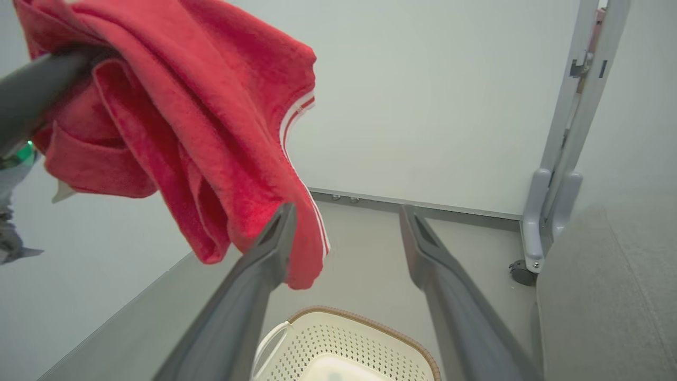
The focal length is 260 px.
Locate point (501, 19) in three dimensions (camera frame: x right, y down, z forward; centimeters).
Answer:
(35.5, -37.1, 54.8)

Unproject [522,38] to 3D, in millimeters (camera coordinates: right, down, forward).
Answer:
(403, -330, 549)

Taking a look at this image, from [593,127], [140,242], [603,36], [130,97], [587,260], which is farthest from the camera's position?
[140,242]

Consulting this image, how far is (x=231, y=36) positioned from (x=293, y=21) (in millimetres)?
699

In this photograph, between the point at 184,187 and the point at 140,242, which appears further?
the point at 140,242

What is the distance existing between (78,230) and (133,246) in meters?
0.131

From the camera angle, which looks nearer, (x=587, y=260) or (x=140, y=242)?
(x=587, y=260)

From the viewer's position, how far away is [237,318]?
6.5 centimetres

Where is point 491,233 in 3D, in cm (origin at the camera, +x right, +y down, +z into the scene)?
(48.3, 13.6, 81.2)

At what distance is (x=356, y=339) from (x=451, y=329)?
525mm

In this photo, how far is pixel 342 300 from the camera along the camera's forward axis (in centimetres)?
69.6

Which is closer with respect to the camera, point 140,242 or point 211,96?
point 211,96

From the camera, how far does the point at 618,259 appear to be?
320 mm

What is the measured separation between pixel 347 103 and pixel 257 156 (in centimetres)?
71.2

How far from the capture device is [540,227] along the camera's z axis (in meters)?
0.706

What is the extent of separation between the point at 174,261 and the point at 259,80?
814 mm

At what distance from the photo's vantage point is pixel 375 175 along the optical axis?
2.954ft

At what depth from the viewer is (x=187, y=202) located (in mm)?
143

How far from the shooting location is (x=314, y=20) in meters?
0.711

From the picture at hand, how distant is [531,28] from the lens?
1.752 feet

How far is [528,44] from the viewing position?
0.550 meters

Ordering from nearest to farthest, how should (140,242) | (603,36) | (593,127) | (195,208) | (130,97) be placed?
(130,97), (195,208), (603,36), (593,127), (140,242)

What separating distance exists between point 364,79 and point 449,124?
10.58 inches
